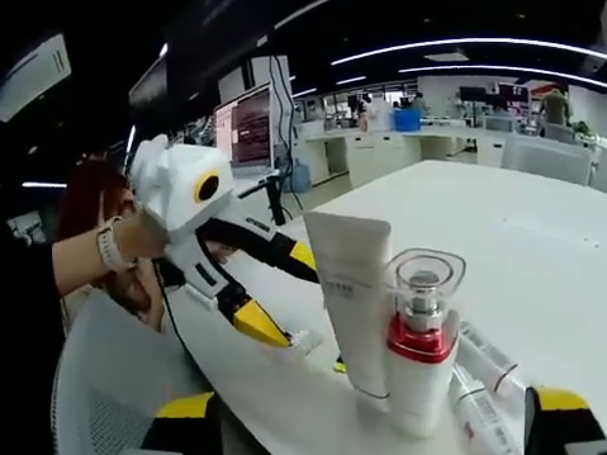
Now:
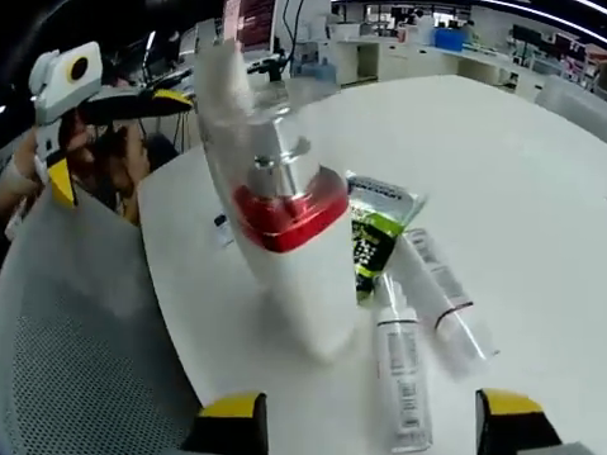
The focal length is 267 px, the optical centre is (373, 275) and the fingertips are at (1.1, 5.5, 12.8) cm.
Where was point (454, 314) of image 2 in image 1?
[507, 377]
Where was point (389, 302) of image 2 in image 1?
[460, 381]
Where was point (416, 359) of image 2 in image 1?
[494, 412]
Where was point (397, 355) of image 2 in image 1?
[481, 413]
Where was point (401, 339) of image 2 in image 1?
[475, 403]
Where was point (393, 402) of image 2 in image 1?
[490, 444]
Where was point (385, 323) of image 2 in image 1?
[465, 396]
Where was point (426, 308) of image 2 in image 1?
[486, 378]
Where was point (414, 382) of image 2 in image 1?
[498, 426]
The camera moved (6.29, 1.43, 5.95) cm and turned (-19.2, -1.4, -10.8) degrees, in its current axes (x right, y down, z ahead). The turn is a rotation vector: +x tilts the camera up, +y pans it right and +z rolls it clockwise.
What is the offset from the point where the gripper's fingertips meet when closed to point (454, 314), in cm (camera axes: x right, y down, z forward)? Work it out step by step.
Match in image 1: (507, 377)
Lens distortion: too large to triangulate
Depth by eye ≈ 17.4 cm
Right of the camera ≈ 5.5 cm
Down from the camera ≈ 2.7 cm
Offset = (right, down, depth) - fingertips = (5.5, 2.7, 17.4) - (1.1, 5.5, 12.8) = (4.4, -2.8, 4.6) cm
Between the fingers? no
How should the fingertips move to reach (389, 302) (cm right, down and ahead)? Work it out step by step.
Match in image 1: (460, 381)
Lens distortion: too large to triangulate
Depth by eye ≈ 19.8 cm
Right of the camera = (x - centre x) · depth / focal length = (389 - 373) · 19.8 / 267 = 1.2 cm
Down from the camera = (y - centre y) · depth / focal length = (302 - 275) · 19.8 / 267 = 2.0 cm
Offset = (right, down, depth) - fingertips = (1.2, 2.0, 19.8) - (1.1, 5.5, 12.8) = (0.1, -3.5, 7.0) cm
Between the fingers? no
